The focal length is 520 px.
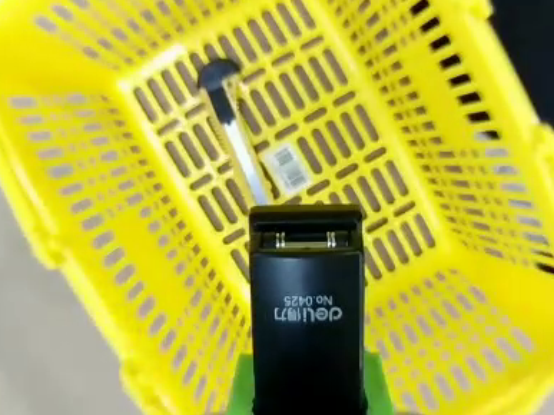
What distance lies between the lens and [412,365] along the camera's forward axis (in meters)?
0.34

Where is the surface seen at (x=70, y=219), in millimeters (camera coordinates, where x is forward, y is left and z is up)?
(272, 113, -6)

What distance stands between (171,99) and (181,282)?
158mm

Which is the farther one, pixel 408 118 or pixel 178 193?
pixel 178 193

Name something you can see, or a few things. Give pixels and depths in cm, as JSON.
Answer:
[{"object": "black stapler", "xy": [305, 354], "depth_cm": 11.2}]

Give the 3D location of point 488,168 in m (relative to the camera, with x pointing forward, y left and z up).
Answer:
(0.307, -0.132, 0.025)

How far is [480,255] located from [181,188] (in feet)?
0.82

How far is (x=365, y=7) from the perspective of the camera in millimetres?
348

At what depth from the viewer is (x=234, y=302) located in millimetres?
434

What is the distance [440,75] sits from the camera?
11.79 inches

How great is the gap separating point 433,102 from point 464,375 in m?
0.18

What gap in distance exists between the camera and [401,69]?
356mm

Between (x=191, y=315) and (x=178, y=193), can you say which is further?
(x=178, y=193)

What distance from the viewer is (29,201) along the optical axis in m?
0.25

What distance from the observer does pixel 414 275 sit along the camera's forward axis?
0.44 meters

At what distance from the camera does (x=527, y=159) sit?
258 mm

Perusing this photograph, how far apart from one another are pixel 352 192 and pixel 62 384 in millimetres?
336

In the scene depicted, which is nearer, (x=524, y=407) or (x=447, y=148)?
(x=524, y=407)
